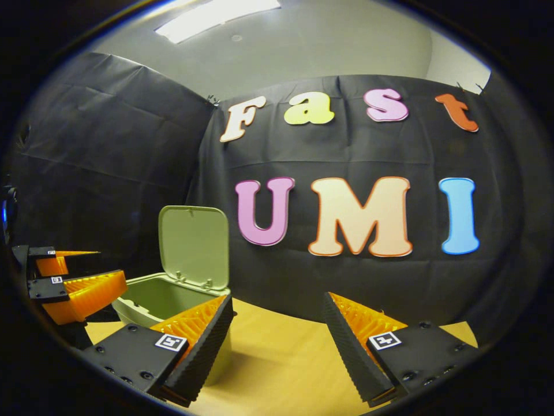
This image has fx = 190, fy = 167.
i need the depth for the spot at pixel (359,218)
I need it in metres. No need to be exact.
About 0.58 metres.
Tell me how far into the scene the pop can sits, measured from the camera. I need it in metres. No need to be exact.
No pop can in view.
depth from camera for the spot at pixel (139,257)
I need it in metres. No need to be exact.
About 0.68 metres.
